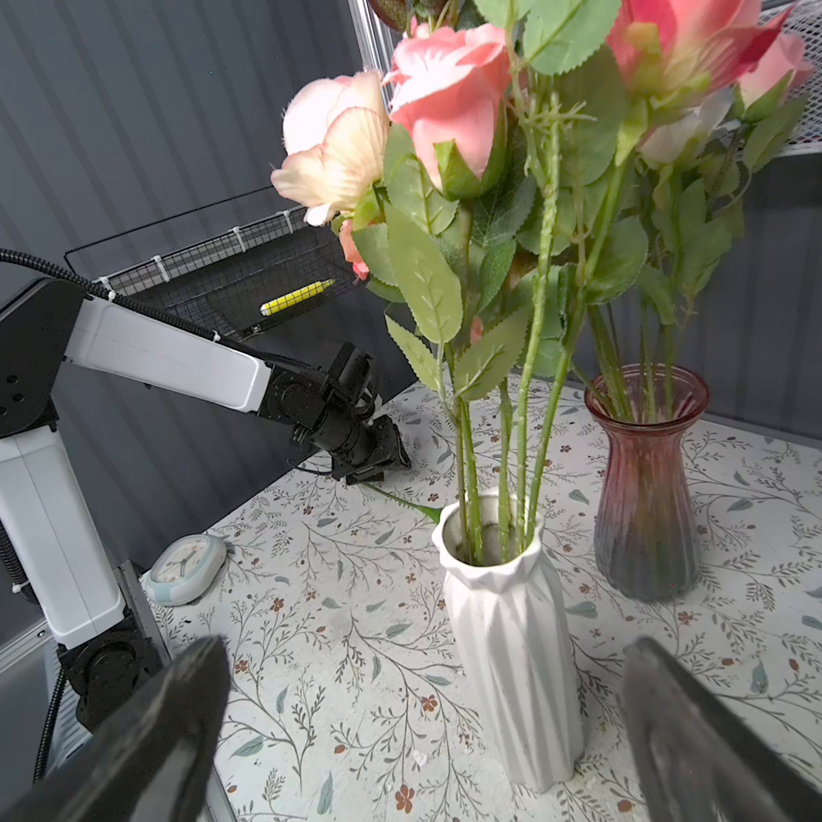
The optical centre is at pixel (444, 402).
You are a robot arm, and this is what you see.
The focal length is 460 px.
**Question:** Can you work out the 3D position of the pink rose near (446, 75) relative to the camera? Please use x forward, y left, z up and give the numbers in inches.
**Answer:** [6.8, -0.3, 4.5]

**Question:** Where does the white ribbed vase lie, in inches, relative to the point between the gripper's closed fingertips? Use camera axes x forward, y left, z up.
**Answer:** [7.1, -1.8, -2.4]

